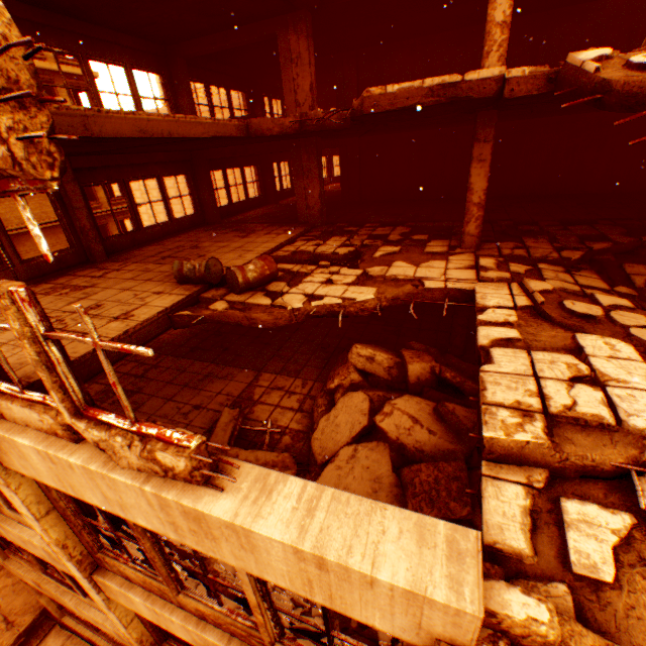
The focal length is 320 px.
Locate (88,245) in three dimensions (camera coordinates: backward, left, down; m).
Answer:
(-8.85, 6.43, -2.12)

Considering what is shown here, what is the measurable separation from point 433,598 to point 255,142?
10.9 meters

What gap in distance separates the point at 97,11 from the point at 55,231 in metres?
19.7

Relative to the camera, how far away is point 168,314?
5.84m

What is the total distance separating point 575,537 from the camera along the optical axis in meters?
2.37

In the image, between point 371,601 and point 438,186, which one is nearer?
point 371,601

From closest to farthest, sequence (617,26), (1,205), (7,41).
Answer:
1. (7,41)
2. (617,26)
3. (1,205)

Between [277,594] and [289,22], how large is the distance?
42.4ft

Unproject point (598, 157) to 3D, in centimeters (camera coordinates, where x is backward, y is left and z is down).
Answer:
(-1174, -1000, -600)

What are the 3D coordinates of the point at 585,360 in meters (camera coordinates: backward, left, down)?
(-3.68, -2.99, 0.43)

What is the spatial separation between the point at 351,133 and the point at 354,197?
219 inches

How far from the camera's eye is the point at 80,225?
8594mm

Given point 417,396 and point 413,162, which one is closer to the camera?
point 417,396

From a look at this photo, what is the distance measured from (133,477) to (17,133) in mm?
2361

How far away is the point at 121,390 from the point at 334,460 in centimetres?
411

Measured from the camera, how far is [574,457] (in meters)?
2.70

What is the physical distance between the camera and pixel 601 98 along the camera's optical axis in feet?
11.3

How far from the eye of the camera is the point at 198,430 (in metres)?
7.19

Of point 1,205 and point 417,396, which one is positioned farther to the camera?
point 1,205

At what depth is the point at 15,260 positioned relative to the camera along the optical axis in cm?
754

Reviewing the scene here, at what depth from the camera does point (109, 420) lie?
102 inches

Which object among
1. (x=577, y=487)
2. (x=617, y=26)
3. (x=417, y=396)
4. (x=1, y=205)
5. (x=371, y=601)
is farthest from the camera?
(x=1, y=205)

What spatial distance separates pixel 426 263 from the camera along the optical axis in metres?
6.86
